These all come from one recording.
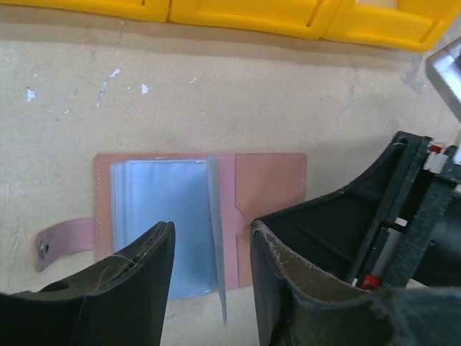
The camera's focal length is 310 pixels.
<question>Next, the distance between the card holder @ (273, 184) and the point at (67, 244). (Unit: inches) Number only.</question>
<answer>6.2</answer>
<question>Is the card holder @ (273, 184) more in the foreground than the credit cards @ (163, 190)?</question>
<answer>Nope</answer>
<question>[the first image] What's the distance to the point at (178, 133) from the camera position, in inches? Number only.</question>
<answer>9.0</answer>
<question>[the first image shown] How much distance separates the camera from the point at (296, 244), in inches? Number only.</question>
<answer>8.2</answer>
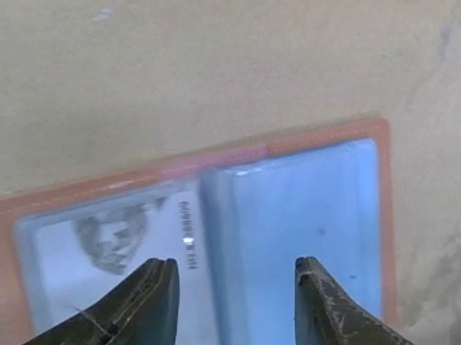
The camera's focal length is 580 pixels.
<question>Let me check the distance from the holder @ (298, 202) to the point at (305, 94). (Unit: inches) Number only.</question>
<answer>1.6</answer>
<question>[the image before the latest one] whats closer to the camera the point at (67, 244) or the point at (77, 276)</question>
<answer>point at (77, 276)</answer>
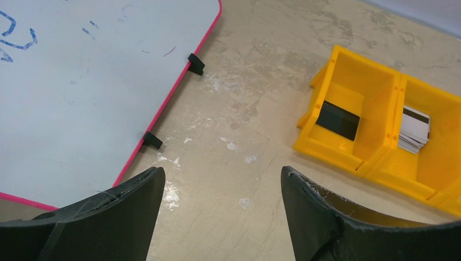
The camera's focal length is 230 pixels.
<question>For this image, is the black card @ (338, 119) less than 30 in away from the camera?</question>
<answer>Yep</answer>
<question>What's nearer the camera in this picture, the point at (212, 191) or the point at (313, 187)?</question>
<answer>point at (313, 187)</answer>
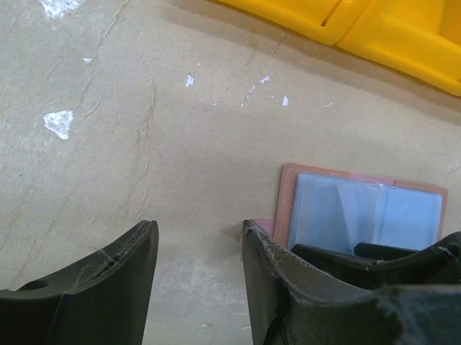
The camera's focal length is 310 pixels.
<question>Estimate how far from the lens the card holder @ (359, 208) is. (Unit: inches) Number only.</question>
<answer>9.8</answer>
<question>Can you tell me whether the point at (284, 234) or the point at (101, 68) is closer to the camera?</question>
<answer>point at (101, 68)</answer>
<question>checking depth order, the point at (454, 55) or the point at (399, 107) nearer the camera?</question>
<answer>point at (454, 55)</answer>
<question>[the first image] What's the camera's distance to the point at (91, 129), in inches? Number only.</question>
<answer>8.1</answer>
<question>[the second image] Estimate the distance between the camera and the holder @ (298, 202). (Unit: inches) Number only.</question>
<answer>8.7</answer>
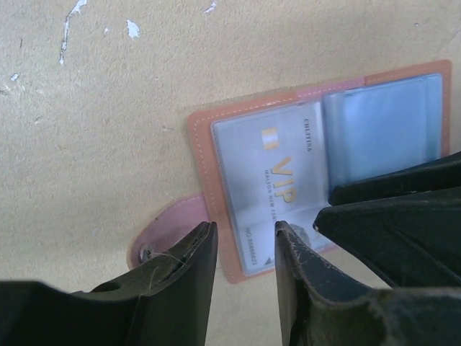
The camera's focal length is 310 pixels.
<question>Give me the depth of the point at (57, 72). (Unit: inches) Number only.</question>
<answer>5.6</answer>
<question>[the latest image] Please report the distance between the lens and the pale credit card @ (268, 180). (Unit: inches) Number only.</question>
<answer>6.9</answer>
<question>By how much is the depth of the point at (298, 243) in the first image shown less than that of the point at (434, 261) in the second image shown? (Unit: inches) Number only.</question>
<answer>2.6</answer>
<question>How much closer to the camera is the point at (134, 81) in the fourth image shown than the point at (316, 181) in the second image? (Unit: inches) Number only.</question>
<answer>1.2</answer>
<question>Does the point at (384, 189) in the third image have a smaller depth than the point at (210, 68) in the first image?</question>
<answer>Nope</answer>
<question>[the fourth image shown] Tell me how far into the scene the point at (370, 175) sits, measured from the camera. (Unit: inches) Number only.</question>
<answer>10.0</answer>
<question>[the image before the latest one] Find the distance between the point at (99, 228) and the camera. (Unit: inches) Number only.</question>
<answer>7.4</answer>
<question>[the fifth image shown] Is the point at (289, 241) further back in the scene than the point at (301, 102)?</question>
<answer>Nope</answer>
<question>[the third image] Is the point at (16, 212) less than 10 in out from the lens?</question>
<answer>Nope</answer>
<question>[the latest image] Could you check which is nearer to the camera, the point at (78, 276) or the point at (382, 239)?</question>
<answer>point at (382, 239)</answer>
